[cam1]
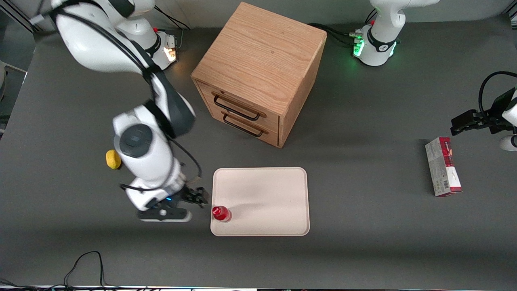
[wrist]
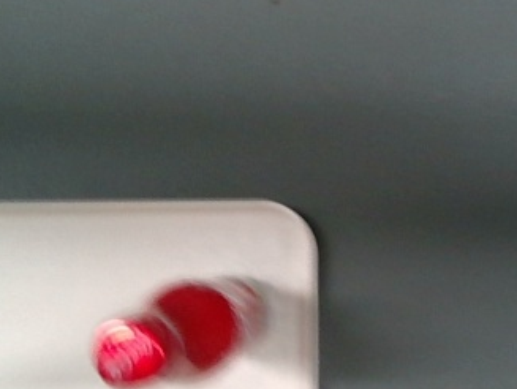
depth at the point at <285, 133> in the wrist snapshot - 43 cm
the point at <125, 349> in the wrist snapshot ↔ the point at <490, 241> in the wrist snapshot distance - 25 cm
